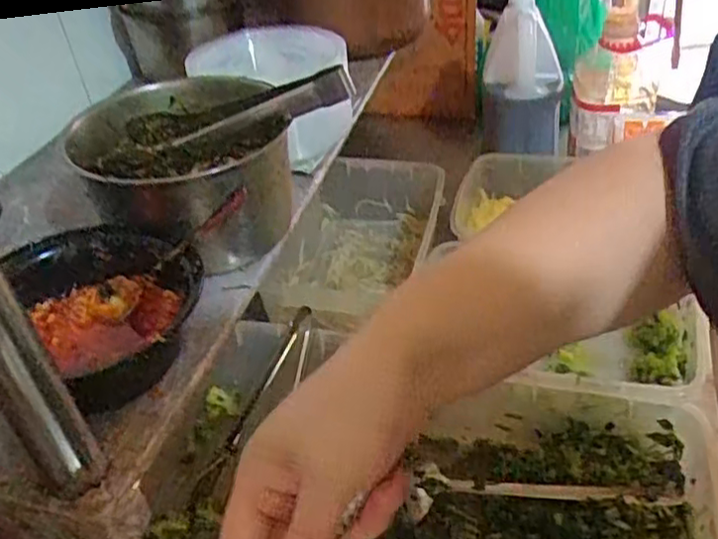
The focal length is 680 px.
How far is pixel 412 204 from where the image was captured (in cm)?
123.1

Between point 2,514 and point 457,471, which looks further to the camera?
point 457,471

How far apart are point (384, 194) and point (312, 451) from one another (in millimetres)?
953

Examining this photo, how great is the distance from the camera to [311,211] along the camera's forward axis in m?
1.169

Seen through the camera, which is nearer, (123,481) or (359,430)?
(359,430)

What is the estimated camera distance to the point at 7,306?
13.58 inches

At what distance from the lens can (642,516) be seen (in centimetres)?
59.1

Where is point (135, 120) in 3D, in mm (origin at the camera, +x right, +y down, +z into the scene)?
(-209, -139, 639)

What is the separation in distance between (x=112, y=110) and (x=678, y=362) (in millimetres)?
654

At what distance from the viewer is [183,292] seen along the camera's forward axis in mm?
536

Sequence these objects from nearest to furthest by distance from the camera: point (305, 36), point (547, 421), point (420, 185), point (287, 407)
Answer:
point (287, 407), point (547, 421), point (305, 36), point (420, 185)

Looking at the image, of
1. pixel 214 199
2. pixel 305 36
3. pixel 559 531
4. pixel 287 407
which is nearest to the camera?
pixel 287 407

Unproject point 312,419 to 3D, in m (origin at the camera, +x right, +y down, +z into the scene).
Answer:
(-0.020, 0.066, 0.298)

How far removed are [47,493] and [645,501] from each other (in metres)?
0.487

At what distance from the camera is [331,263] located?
1082 millimetres

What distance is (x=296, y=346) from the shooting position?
31.58 inches

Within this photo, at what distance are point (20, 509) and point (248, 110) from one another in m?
0.373

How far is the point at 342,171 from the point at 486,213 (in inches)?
10.69

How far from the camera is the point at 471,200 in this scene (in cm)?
119.2

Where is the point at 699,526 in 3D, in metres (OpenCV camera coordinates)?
(0.291, 0.219, 0.575)

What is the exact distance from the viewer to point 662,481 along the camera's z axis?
2.084 ft

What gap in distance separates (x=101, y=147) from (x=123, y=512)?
348 millimetres

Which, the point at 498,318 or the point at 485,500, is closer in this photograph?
the point at 498,318
